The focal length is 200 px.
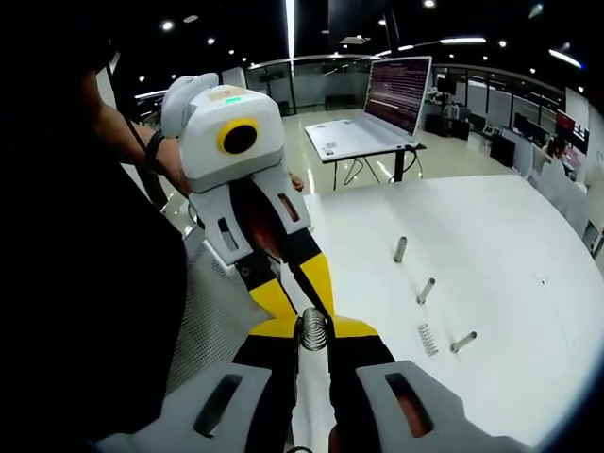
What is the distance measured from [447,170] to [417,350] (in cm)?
293.2

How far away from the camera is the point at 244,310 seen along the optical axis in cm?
25.4

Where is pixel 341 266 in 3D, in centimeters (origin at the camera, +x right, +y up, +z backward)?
(5.7, -6.6, -36.1)

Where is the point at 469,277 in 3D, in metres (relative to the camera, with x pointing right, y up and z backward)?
(0.305, -0.091, -0.285)

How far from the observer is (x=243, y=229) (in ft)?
0.453

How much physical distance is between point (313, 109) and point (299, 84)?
896 mm

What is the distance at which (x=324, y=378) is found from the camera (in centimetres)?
21.4

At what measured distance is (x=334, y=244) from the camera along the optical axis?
16.04 inches

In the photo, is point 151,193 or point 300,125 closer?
point 151,193

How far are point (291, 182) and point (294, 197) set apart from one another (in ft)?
0.046

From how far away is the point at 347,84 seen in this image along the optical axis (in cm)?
446.3

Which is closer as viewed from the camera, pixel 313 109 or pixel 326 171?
pixel 326 171

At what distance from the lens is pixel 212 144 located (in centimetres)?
10.0

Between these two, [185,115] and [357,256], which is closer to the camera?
[185,115]

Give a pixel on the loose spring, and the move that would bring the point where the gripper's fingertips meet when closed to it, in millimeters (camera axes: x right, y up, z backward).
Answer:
(426, 338), offset (168, -98, -103)

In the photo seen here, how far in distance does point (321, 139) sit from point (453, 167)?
2.863 m

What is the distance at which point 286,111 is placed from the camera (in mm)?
5198

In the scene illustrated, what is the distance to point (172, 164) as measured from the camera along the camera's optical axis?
0.551 feet

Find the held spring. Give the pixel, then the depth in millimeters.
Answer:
(312, 330), 106 millimeters
